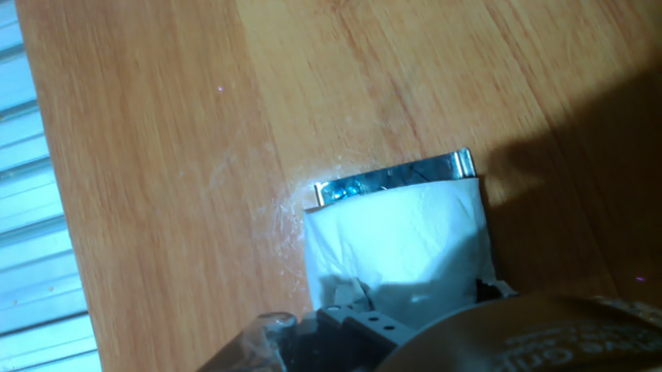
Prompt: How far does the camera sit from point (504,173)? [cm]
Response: 29.8

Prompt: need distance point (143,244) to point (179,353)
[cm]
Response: 8.0

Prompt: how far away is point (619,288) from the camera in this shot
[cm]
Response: 28.6

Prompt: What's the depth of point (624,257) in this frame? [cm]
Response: 28.6

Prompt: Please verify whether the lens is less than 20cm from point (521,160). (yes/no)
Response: no

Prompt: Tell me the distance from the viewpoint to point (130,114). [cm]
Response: 33.8

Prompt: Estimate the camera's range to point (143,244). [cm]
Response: 33.3

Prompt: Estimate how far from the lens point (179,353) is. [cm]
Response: 32.6

